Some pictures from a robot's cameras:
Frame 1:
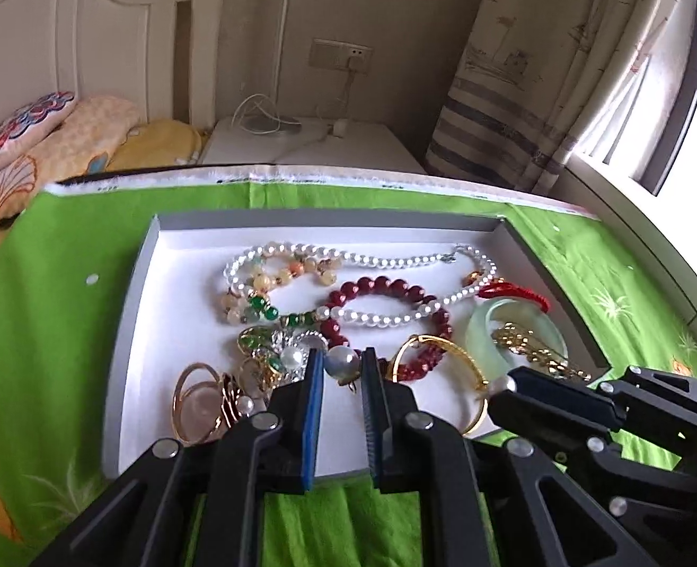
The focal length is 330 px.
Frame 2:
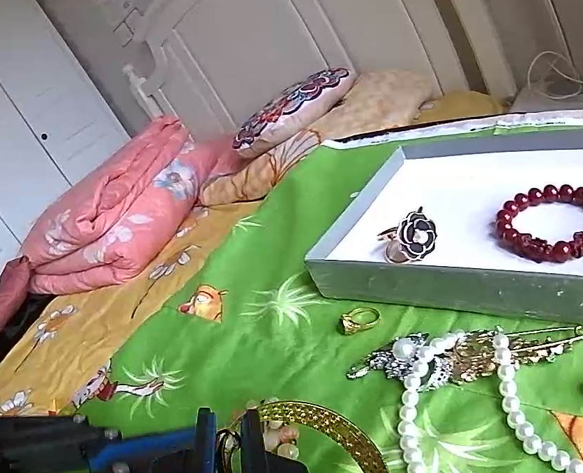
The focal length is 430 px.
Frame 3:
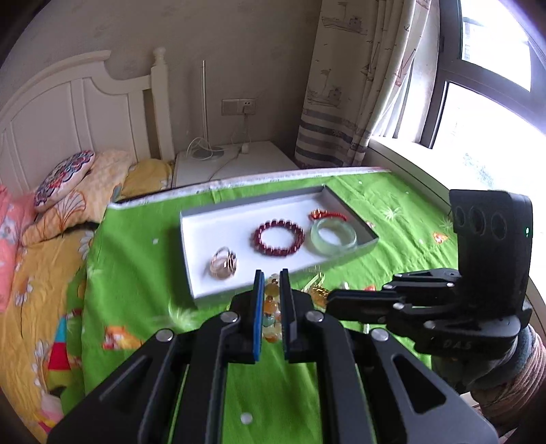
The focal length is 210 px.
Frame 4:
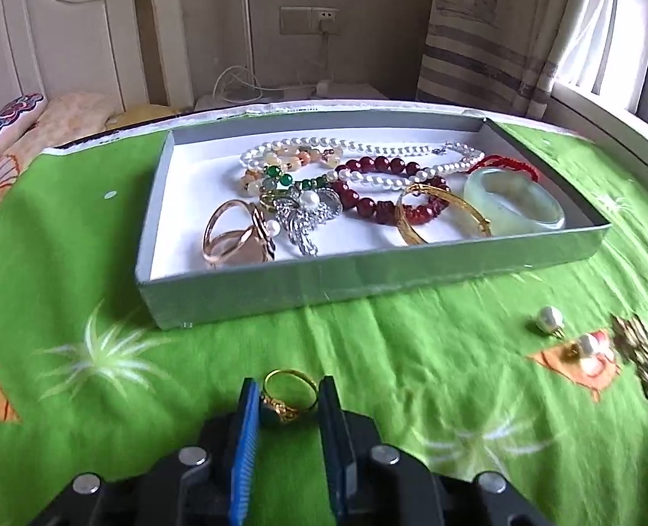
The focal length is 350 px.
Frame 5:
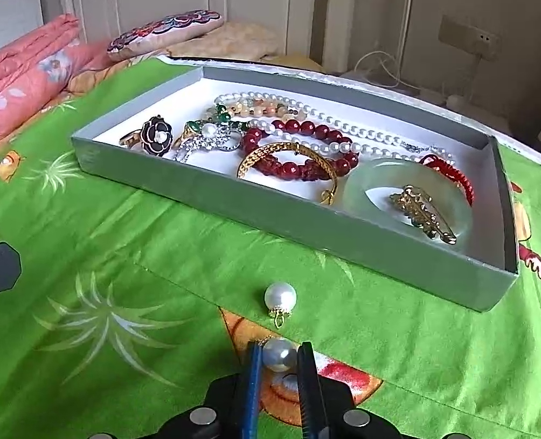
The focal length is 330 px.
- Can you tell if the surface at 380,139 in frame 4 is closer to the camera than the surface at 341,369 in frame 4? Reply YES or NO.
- NO
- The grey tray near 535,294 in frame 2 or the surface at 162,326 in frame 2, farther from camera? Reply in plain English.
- That's the surface at 162,326 in frame 2.
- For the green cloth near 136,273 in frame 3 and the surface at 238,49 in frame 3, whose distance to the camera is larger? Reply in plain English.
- The surface at 238,49 in frame 3 is further.
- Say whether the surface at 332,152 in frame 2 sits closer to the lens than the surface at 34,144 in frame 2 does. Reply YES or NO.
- YES
